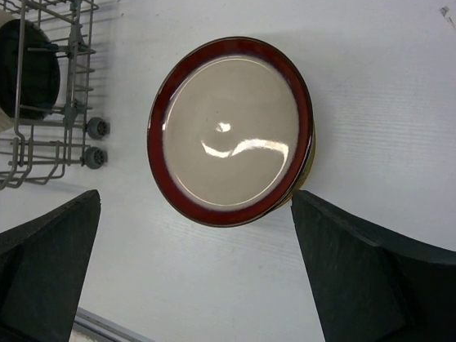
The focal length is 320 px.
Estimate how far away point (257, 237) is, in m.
0.392
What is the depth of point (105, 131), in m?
0.508
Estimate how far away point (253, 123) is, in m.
0.336
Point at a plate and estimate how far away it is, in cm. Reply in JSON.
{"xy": [231, 129], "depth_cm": 34.9}
